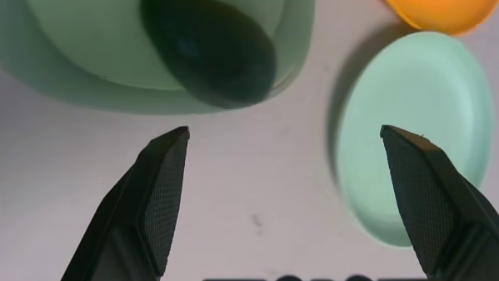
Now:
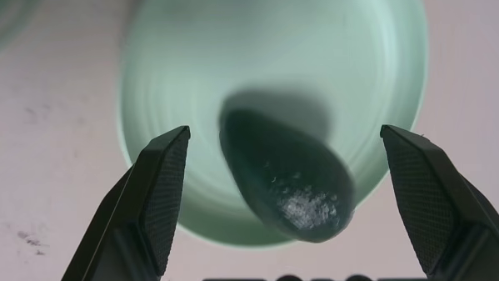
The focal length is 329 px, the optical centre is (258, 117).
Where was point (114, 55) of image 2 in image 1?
[323, 113]
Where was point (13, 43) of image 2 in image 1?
[277, 100]
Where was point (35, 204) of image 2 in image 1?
[256, 211]
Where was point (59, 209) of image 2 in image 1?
[267, 218]
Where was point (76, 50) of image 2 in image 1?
[305, 107]
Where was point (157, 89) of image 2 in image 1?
[342, 137]
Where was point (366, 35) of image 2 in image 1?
[459, 115]
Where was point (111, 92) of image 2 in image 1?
[315, 137]
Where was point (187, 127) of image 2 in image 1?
on the gripper
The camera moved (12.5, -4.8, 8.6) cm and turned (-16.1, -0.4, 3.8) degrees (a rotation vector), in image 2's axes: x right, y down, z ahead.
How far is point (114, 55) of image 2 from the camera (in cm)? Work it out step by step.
Match in image 1: (323, 113)
Lens distortion: small
Without the rotation = (323, 113) rotated by (16.1, 0.4, -3.8) degrees = (325, 13)
Disparity in x = 325 - 114 = 211 px
Pixels from centre = 325 - 258 = 67 px
Depth = (focal length * move right - pixels from centre * move ahead) / disparity = (329 * 12.5 - 67 * 8.6) / 211 = (4112.5 - 576.2) / 211 = 3536.3 / 211 = 16.8 cm
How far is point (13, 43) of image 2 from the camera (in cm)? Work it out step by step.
Match in image 1: (277, 100)
Lens distortion: small
Without the rotation = (277, 100) rotated by (16.1, 0.4, -3.8) degrees = (276, 2)
Disparity in x = 276 - 13 = 263 px
Pixels from centre = 276 - 258 = 18 px
Depth = (focal length * move right - pixels from centre * move ahead) / disparity = (329 * 12.5 - 18 * 8.6) / 263 = (4112.5 - 154.8) / 263 = 3957.7 / 263 = 15.0 cm
